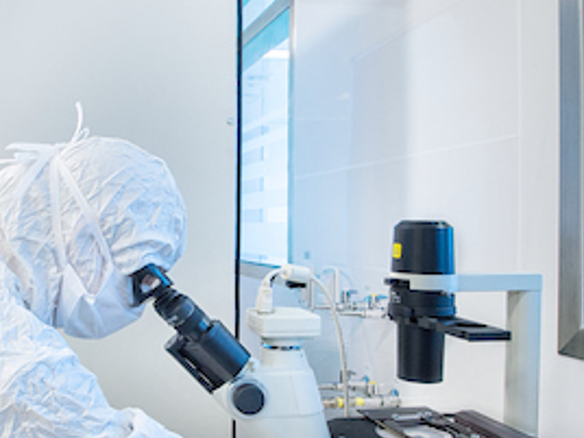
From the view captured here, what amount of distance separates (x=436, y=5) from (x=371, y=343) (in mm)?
808

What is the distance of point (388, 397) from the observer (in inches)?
52.7

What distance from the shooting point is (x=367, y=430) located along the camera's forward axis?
103 cm

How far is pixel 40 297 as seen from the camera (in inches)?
37.8

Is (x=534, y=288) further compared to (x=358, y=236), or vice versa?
(x=358, y=236)

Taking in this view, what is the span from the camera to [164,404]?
1360mm

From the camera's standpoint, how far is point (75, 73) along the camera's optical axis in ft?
4.47

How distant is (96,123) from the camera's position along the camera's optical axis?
54.0 inches

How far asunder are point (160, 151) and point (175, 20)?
261mm

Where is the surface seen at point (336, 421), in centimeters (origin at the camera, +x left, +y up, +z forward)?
(-7, -32, 109)

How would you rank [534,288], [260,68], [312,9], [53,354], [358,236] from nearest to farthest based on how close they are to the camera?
1. [53,354]
2. [534,288]
3. [358,236]
4. [312,9]
5. [260,68]

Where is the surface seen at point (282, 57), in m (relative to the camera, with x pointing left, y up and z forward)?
(0.04, 0.60, 2.68)

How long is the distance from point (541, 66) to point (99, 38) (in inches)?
32.0

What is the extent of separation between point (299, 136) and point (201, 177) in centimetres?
102

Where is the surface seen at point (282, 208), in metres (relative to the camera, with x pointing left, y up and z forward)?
(0.04, 0.04, 2.65)

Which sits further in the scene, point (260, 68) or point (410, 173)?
point (260, 68)

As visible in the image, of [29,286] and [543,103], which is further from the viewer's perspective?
[543,103]

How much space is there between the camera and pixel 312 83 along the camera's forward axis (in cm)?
225

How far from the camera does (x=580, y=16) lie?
3.61 ft

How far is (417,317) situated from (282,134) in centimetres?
182

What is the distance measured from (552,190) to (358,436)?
0.51 m

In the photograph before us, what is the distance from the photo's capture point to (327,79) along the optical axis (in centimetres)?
211

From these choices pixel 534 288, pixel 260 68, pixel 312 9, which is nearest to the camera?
pixel 534 288
